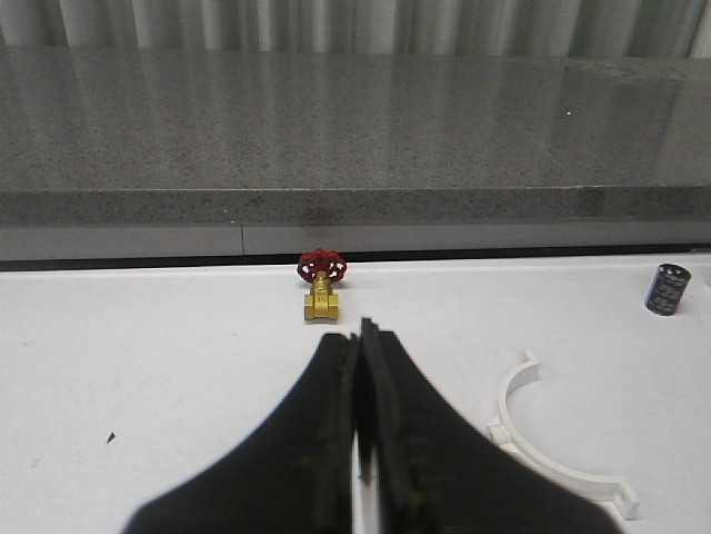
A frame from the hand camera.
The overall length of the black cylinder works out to 5.3 centimetres.
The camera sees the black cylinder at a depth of 53.5 centimetres.
